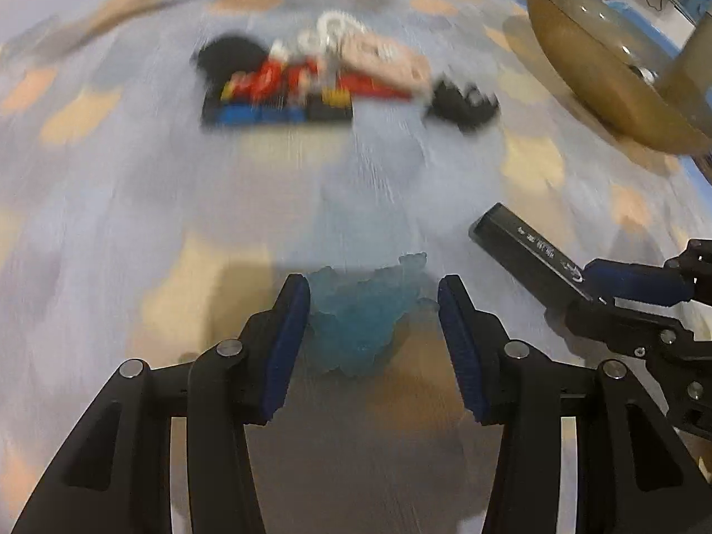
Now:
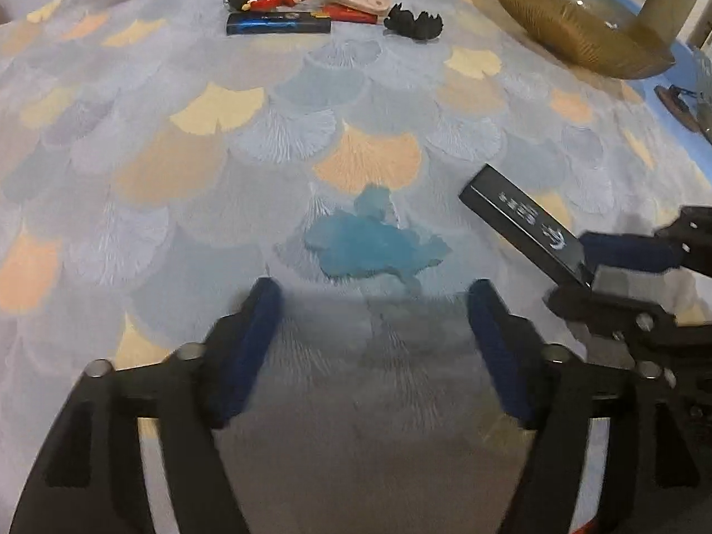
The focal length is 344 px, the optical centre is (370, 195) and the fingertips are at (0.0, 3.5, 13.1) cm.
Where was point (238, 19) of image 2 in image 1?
[219, 107]
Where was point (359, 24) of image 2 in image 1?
[388, 105]
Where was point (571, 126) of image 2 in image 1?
[630, 240]
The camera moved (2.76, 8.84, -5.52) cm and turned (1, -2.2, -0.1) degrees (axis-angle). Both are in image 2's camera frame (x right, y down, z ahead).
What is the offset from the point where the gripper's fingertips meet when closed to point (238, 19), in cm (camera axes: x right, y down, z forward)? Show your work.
Match in image 1: (219, 107)
Lens distortion: too large to triangulate
Depth ~ 21.7 cm
Right of the camera ~ -9.8 cm
Down from the camera ~ -13.0 cm
From the fingertips = (right, down, depth) - fingertips = (-9.8, -13.0, 21.7) - (0.0, 3.5, 13.1) = (-9.8, -16.5, 8.6) cm
Would the fingertips close on that exact spot? no
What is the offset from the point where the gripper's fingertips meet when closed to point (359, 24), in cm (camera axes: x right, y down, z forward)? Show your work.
Match in image 1: (388, 105)
Lens distortion: too large to triangulate
Depth ~ 25.5 cm
Right of the camera ~ -0.9 cm
Down from the camera ~ -14.0 cm
From the fingertips = (right, down, depth) - fingertips = (-0.9, -14.0, 25.5) - (0.0, 3.5, 13.1) = (-0.9, -17.5, 12.4) cm
Would the fingertips close on that exact spot? no
